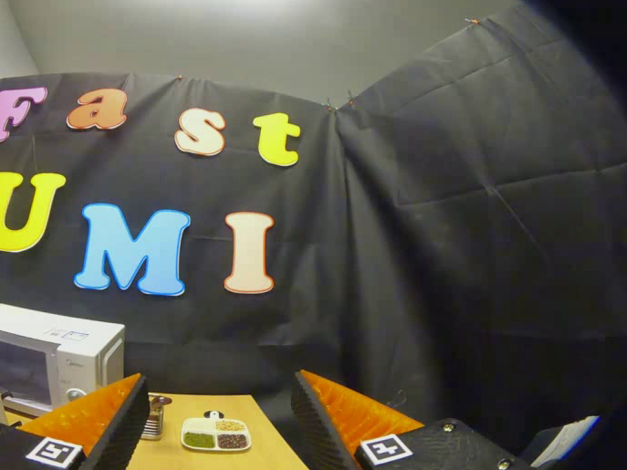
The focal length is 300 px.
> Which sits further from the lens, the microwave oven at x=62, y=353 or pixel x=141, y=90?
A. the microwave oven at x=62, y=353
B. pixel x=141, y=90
B.
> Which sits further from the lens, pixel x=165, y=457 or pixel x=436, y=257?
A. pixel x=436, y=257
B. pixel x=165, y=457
A.
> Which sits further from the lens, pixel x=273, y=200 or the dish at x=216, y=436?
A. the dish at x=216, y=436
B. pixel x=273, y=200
B.
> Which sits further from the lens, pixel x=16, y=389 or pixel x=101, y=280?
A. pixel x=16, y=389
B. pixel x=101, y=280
B.
